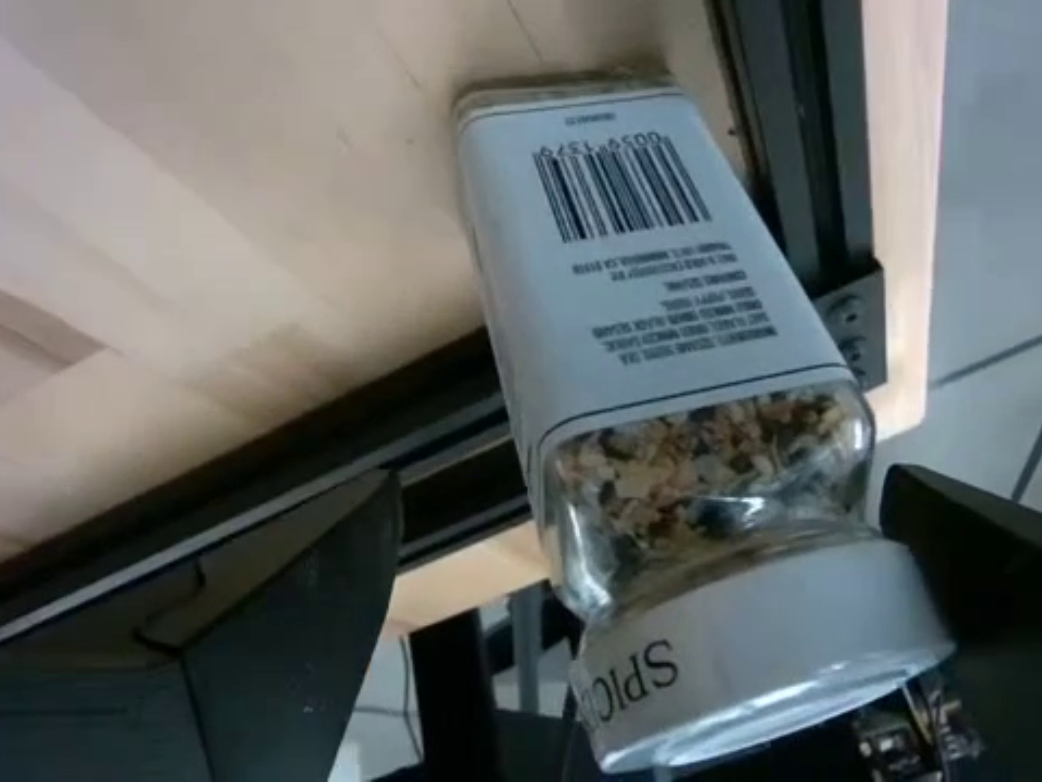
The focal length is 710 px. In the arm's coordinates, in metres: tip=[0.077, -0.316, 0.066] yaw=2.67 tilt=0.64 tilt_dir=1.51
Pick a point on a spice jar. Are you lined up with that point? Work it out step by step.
Spice jar: at (663, 359)
Going straight down, the gripper lands at: (545, 208)
Error right in the picture ≈ 0.001 m
Error up in the picture ≈ 0.026 m (measured parallel to the ground, though from here the point appears below the landing spot)
Picture right, in the arm's axes = (cos(yaw), sin(yaw)) = (cos(2.67), sin(2.67)) = (-0.891, 0.454)
Picture up, in the arm's axes = (-sin(yaw), cos(yaw)) = (-0.454, -0.891)
Move = error right × picture right + error up × picture up = 0.001 × (-0.891, 0.454) + 0.026 × (-0.454, -0.891) = (-0.013, -0.023) m
Target = tip + move = (0.077, -0.316) + (-0.013, -0.023) = (0.064, -0.339) m
Length of the move = √((-0.013)² + (-0.023)²) = 0.026 m
Lined up (within 0.02 m)? 0.026 ≥ 0.02, so no
